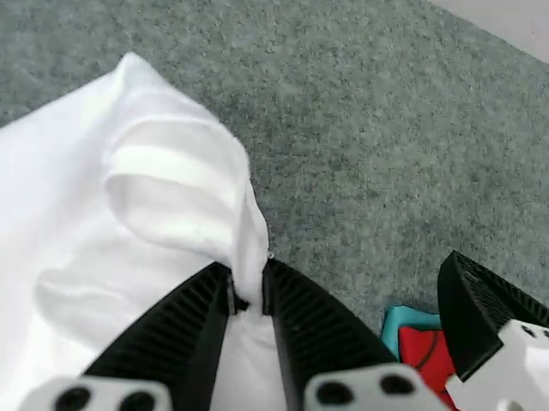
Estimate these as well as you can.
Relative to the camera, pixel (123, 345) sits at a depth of 3.4 inches.
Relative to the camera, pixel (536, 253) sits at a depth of 13.2 inches.
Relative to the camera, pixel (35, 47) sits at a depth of 7.8 inches.
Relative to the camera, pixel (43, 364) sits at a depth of 6.3 inches.
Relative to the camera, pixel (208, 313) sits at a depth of 4.0 inches.
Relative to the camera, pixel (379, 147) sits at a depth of 11.0 inches.
